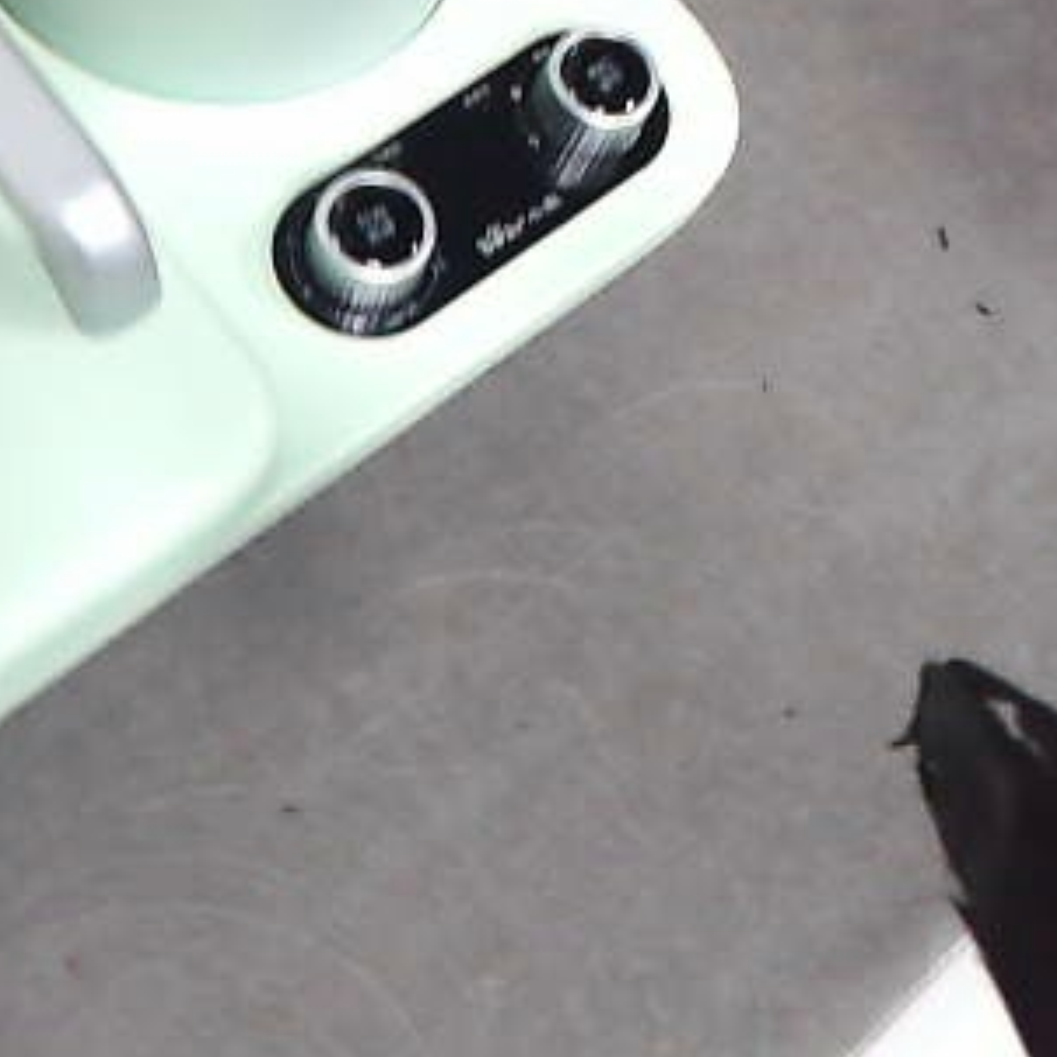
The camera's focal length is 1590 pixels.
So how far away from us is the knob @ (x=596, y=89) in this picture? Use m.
0.448 m.
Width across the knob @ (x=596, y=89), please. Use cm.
3.3 cm.
